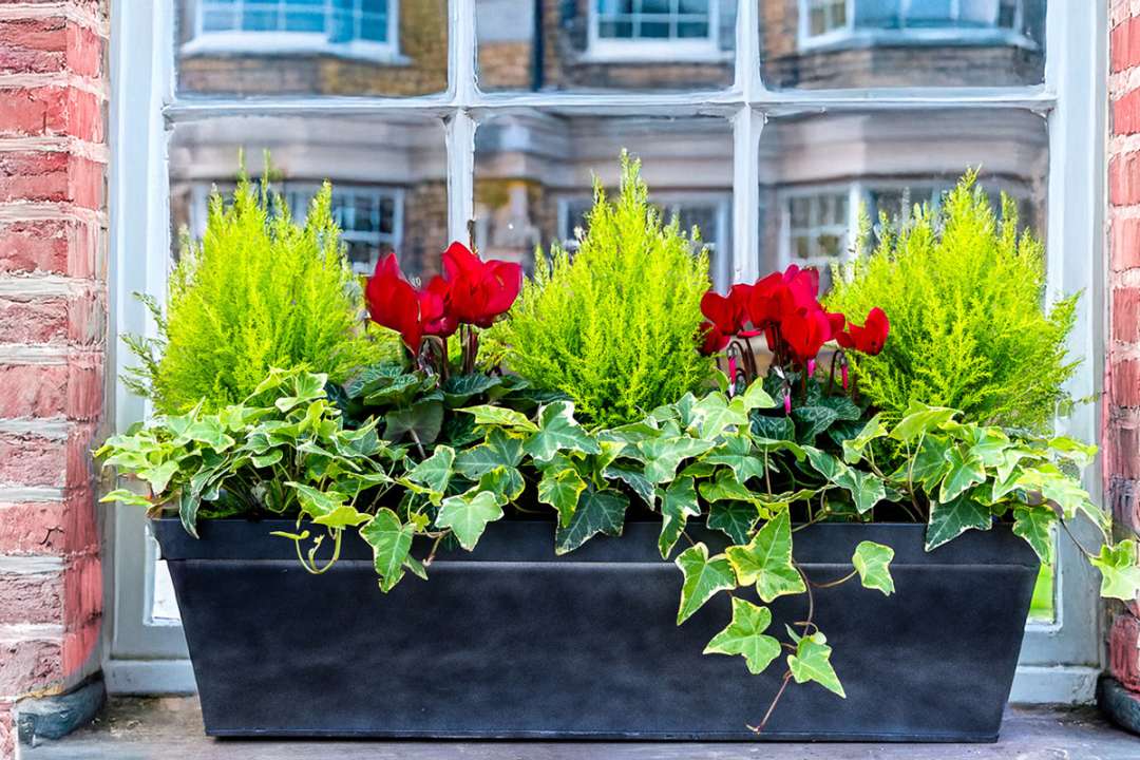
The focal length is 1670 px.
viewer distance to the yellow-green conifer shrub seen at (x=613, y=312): 1.58 metres.
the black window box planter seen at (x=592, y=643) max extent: 0.76 metres.
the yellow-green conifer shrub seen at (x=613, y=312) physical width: 0.19 metres.
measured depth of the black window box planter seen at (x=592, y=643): 1.54 metres.
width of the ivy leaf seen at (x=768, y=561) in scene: 0.07 metres.
